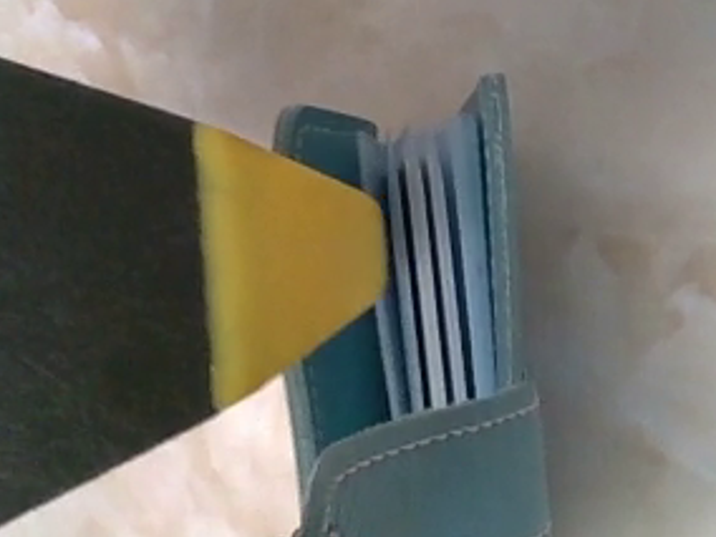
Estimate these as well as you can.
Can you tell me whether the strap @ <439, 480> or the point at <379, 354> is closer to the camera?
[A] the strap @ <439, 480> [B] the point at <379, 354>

[A]

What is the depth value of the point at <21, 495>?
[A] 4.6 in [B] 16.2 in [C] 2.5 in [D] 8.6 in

[A]

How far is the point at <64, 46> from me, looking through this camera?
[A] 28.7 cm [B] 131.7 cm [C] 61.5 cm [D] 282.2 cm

[A]

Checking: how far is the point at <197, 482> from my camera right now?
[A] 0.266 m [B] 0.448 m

[A]

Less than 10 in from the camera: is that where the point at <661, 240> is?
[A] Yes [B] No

[A]

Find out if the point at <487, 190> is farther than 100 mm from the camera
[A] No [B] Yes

[B]

